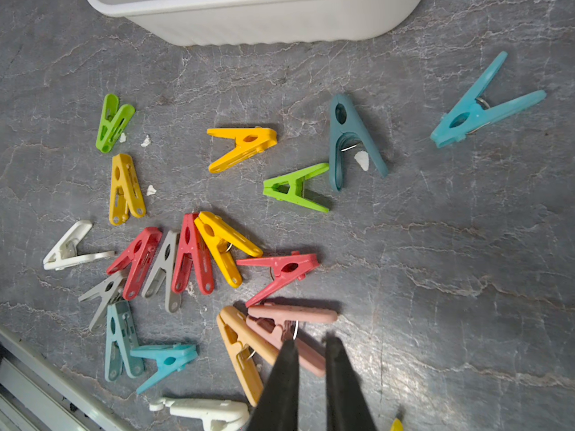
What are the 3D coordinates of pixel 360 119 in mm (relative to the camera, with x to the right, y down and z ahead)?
(47, -58, 186)

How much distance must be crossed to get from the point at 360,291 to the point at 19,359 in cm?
33.8

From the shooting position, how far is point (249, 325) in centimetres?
20.1

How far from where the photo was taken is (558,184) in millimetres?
143

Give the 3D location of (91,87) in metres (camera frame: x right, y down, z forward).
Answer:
(-0.193, -0.119, 0.300)

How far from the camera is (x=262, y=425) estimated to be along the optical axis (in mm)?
70

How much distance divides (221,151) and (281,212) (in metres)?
0.068

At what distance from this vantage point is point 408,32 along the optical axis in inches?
6.91

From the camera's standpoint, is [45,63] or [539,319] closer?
[539,319]

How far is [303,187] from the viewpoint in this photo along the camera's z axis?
0.646 feet

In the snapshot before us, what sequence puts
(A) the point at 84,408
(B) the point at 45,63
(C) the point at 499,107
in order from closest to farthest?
(C) the point at 499,107 < (A) the point at 84,408 < (B) the point at 45,63

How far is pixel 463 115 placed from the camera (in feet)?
0.508

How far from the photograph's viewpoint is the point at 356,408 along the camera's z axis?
71mm

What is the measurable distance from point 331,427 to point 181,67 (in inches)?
10.27

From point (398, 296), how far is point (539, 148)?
10.5cm

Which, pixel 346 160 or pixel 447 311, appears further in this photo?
pixel 346 160

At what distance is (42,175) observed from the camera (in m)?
0.324
